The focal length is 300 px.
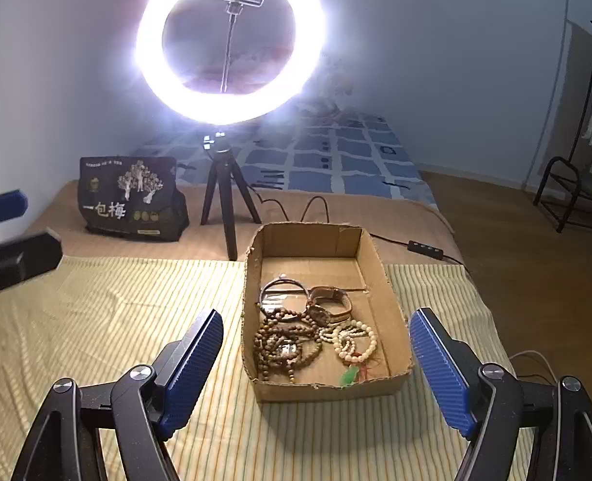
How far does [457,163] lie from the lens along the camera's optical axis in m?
1.652

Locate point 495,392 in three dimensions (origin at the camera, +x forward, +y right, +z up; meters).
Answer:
(0.061, 0.054, -0.043)

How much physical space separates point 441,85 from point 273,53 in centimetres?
147.8

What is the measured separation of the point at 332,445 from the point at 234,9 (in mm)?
528

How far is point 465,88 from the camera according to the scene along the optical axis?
1.366 metres

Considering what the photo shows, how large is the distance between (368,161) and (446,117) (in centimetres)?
99.3

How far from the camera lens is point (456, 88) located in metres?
1.376

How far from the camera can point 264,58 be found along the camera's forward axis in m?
0.356

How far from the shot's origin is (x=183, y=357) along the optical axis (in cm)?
8.6

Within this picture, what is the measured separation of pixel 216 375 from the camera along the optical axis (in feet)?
1.025

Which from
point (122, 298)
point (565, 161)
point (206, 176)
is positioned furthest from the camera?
point (565, 161)

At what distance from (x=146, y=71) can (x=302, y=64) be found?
0.223 meters

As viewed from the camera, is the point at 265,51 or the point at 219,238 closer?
the point at 265,51

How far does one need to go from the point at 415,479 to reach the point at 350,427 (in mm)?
95

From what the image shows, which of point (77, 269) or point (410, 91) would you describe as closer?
point (77, 269)

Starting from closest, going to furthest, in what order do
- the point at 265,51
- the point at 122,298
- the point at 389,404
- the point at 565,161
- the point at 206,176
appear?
1. the point at 389,404
2. the point at 265,51
3. the point at 122,298
4. the point at 206,176
5. the point at 565,161

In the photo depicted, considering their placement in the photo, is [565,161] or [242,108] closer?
[242,108]

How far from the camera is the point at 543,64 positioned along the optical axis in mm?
1114

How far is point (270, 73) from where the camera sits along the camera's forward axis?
0.370m

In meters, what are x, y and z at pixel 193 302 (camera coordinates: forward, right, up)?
(0.400, -0.146, -0.088)

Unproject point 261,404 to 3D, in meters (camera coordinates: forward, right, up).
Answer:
(0.289, -0.040, -0.178)

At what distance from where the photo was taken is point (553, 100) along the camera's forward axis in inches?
48.53

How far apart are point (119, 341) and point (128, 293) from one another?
0.091 m
